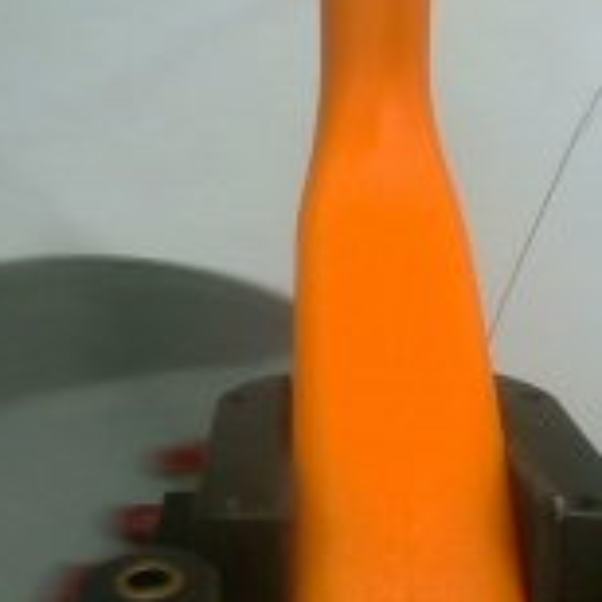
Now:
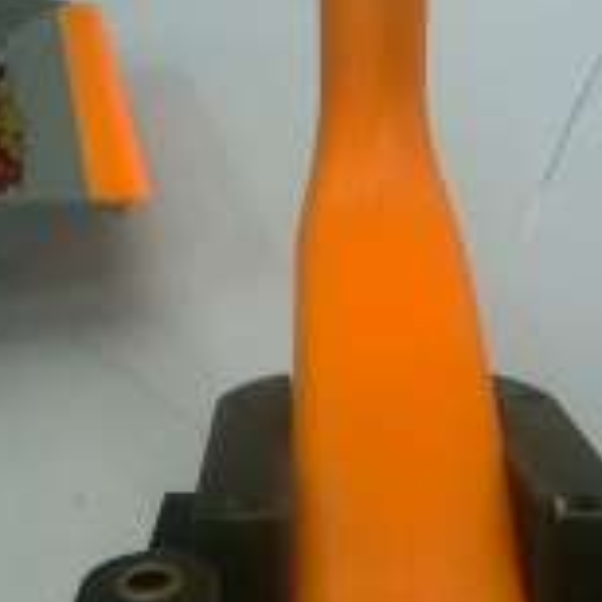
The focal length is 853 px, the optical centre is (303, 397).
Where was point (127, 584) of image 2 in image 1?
on the gripper
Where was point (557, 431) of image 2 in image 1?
on the gripper
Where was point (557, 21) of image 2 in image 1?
out of view
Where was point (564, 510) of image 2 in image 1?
on the gripper
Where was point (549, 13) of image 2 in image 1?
out of view
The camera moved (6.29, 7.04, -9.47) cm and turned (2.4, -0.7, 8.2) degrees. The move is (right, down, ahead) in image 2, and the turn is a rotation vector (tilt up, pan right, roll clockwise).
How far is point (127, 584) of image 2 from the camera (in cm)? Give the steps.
Match in image 1: it moves with the camera, so can't triangulate
Estimated depth: about 7.1 cm
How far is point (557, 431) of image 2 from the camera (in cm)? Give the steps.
Match in image 1: it moves with the camera, so can't triangulate
Estimated depth: about 9.1 cm
